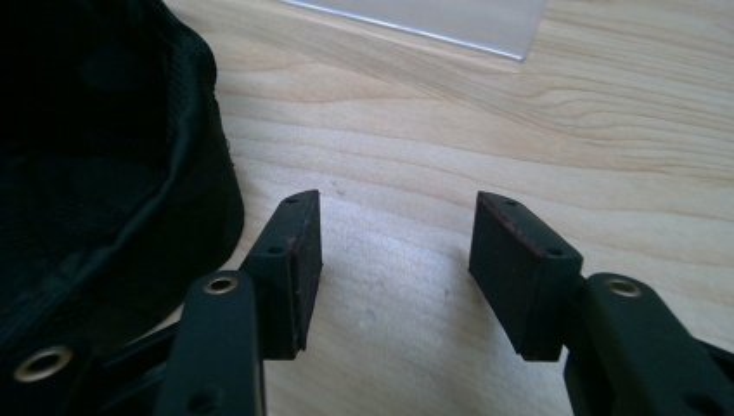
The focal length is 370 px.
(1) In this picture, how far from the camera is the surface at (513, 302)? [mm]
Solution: 75 mm.
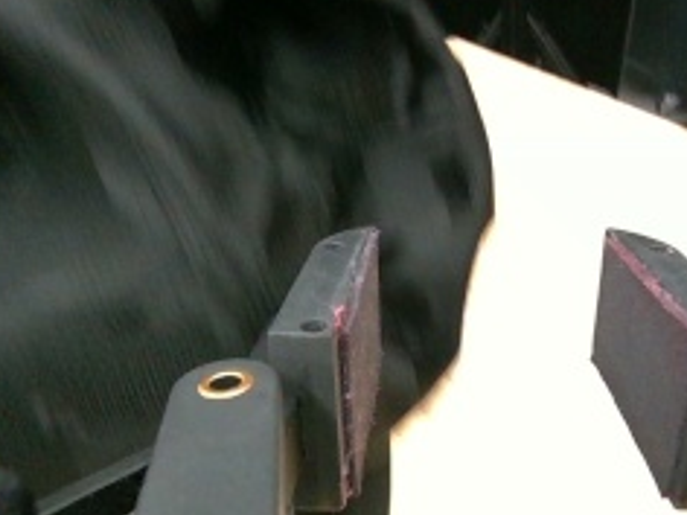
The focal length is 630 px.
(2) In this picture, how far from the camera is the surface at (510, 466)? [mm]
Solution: 300 mm.
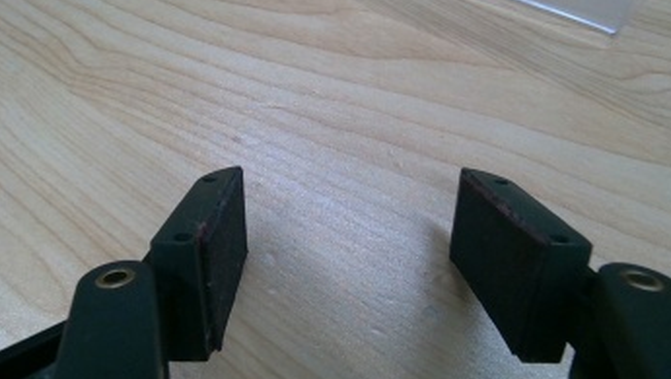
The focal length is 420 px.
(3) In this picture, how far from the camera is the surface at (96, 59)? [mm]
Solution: 137 mm.
